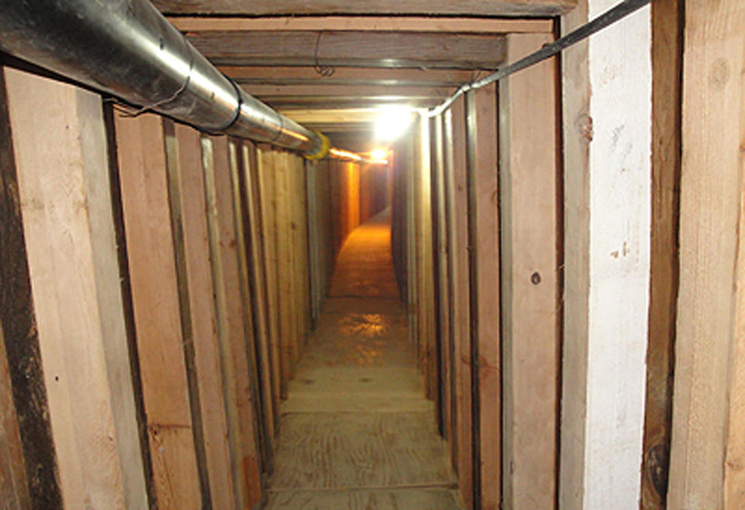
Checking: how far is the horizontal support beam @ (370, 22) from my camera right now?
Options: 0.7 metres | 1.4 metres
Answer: 1.4 metres
